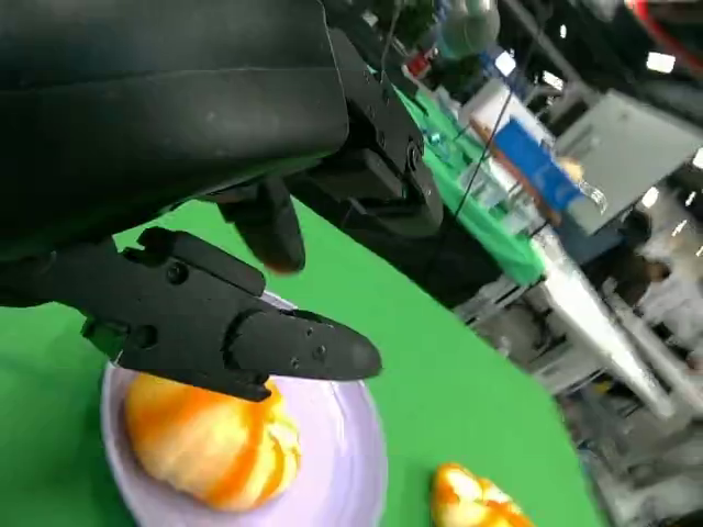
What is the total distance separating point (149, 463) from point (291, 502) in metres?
0.093

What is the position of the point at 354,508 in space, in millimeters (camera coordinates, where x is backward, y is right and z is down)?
(-275, -2, 157)

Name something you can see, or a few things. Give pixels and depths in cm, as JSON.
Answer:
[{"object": "bread", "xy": [210, 440], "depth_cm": 20.9}]

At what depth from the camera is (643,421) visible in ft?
9.597

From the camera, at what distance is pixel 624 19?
15.603ft

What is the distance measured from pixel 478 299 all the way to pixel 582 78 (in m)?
5.328

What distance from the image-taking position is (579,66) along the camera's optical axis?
16.612 ft

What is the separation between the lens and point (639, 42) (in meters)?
4.854

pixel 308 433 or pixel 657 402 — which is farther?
pixel 657 402

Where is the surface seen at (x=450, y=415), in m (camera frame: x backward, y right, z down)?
(-0.449, 0.097, 0.157)

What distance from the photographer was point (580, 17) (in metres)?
4.811

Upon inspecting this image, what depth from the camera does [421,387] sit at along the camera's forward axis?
0.448 metres

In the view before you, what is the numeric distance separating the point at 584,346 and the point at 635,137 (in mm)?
630

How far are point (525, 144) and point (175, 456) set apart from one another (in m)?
0.911

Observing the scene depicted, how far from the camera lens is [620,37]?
4860mm

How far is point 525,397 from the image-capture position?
0.613 metres

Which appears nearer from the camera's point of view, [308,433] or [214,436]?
[214,436]

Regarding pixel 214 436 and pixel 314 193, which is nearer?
pixel 214 436
